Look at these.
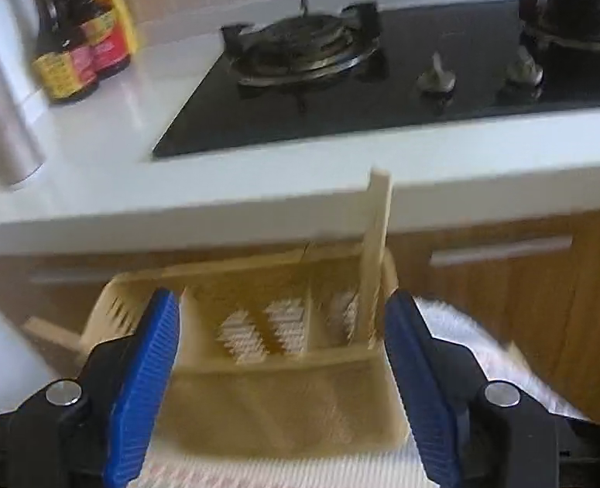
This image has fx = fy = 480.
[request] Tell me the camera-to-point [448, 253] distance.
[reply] 43.6 centimeters
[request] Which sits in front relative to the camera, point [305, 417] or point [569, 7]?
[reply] point [305, 417]
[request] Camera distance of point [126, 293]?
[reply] 31.0 centimeters
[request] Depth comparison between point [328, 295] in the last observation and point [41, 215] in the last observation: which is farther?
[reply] point [41, 215] in the last observation
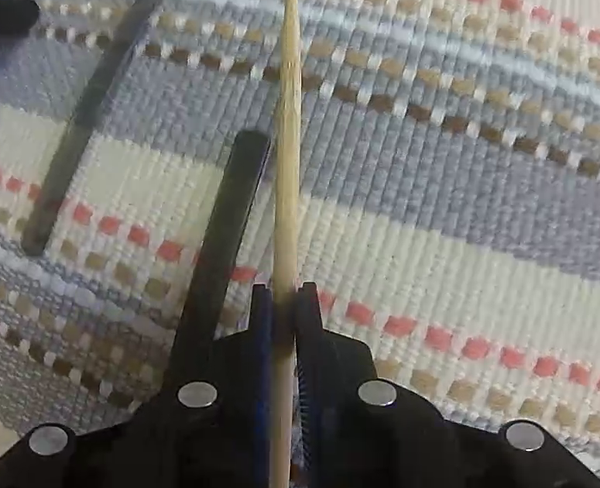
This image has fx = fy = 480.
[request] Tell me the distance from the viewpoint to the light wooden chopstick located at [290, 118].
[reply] 14.5 centimeters
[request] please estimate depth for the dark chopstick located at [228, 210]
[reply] 15.7 centimeters
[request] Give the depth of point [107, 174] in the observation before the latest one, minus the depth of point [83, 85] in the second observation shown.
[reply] 32.9 centimeters
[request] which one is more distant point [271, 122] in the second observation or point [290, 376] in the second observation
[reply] point [271, 122] in the second observation
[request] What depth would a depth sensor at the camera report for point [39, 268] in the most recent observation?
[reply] 16.3 centimeters
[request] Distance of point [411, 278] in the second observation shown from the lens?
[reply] 14.7 centimeters
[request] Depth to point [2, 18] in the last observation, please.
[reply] 15.7 centimeters
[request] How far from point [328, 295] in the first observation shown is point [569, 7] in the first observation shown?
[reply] 53.7 centimeters
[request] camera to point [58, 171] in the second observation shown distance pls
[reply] 16.7 centimeters
